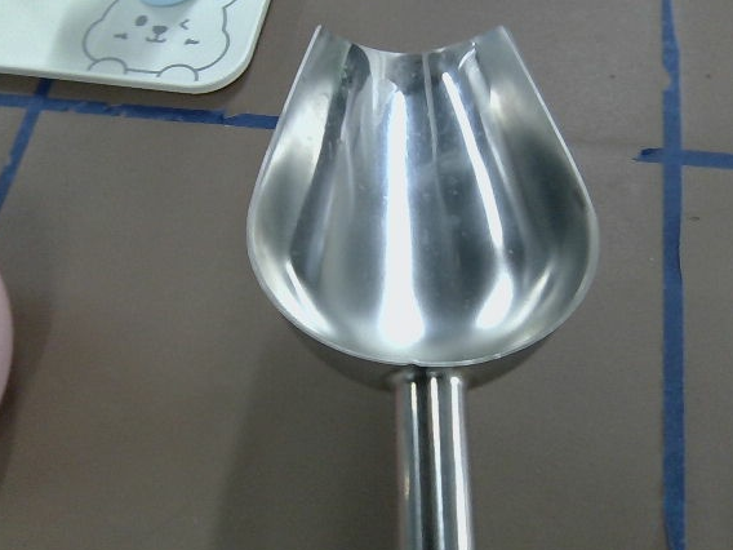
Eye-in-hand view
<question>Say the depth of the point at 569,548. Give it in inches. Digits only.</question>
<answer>10.6</answer>
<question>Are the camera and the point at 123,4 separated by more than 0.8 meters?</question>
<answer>nope</answer>
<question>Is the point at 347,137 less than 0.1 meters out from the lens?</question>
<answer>nope</answer>
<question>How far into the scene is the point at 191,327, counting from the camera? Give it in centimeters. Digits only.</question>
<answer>32.7</answer>
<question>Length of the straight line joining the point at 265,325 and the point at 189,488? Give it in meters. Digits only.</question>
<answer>0.089</answer>
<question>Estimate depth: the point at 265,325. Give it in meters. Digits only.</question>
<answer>0.323</answer>
